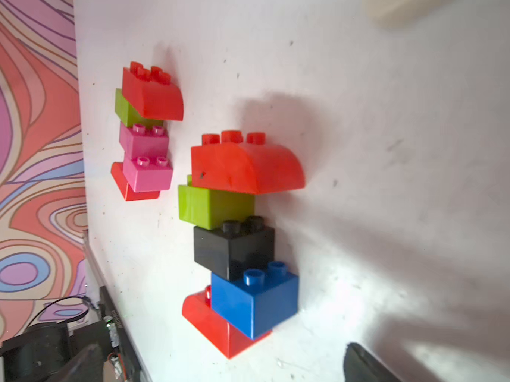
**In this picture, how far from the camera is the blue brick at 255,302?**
Roughly 11.2 centimeters.

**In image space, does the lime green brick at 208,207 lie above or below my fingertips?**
Above.

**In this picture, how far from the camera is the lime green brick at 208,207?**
Roughly 13.0 centimeters.

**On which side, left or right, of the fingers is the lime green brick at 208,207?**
Left.

